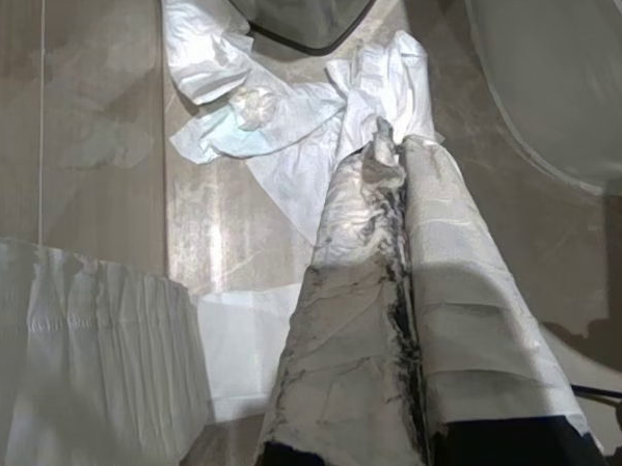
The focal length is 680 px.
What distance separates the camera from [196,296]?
63.5cm

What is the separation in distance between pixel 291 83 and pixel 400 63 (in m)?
0.114

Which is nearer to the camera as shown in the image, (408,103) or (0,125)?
(0,125)

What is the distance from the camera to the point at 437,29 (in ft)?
2.287

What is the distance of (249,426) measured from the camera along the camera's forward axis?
23.89 inches

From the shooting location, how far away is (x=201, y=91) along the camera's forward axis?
64.5 centimetres

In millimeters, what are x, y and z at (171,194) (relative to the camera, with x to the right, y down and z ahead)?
(-133, -38, 653)

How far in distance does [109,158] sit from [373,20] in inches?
13.55

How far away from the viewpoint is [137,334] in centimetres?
47.4

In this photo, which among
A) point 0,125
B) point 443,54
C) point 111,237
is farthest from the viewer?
point 443,54

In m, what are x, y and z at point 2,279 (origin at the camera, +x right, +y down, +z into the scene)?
(-0.147, 0.022, 0.329)

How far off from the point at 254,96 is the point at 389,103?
0.134 metres

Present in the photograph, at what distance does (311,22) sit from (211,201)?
7.67 inches

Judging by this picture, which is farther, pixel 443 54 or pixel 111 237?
pixel 443 54

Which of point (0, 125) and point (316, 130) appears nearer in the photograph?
point (0, 125)

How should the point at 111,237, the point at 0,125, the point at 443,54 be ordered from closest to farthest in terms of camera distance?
the point at 0,125 < the point at 111,237 < the point at 443,54

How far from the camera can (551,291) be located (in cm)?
64.6

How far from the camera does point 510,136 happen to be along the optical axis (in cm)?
67.2

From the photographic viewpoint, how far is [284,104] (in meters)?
0.670

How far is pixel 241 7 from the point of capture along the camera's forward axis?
65.7 cm

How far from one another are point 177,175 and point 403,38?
0.265 meters

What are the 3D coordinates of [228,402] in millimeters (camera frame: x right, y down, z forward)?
(-72, 150, 609)

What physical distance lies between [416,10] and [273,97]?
183 mm
